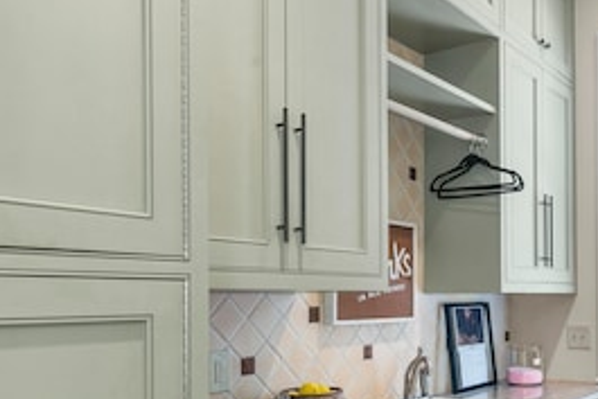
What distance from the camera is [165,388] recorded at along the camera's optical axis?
1142 mm

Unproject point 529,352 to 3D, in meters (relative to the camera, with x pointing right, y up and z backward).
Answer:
(1.11, -0.74, -3.00)

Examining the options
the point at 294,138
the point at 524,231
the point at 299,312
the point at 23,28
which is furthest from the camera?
the point at 524,231

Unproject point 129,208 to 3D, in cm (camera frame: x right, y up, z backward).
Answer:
(-26, -2, -115)

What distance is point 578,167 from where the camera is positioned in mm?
3080

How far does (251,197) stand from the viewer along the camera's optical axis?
162 cm

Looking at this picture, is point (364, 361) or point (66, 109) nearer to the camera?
point (66, 109)

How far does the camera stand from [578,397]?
8.10 feet

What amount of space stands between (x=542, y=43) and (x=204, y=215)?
2.20 meters

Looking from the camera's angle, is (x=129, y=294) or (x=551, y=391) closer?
(x=129, y=294)

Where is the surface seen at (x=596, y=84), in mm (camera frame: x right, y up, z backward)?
(1428, 560, -3054)

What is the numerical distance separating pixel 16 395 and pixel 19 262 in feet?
0.60

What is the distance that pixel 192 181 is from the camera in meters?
1.25

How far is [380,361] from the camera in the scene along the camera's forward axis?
2504mm

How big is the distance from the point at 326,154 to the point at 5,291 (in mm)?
955

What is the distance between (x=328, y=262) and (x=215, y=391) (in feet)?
1.67

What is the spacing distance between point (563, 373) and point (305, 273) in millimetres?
1905

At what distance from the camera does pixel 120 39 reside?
1.18m

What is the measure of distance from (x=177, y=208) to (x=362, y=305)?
135 centimetres

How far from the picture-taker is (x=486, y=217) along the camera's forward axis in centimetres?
260

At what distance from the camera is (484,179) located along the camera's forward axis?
2.63m

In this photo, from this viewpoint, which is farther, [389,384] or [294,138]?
[389,384]

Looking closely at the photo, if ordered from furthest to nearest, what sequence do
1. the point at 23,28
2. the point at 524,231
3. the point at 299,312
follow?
the point at 524,231 > the point at 299,312 > the point at 23,28
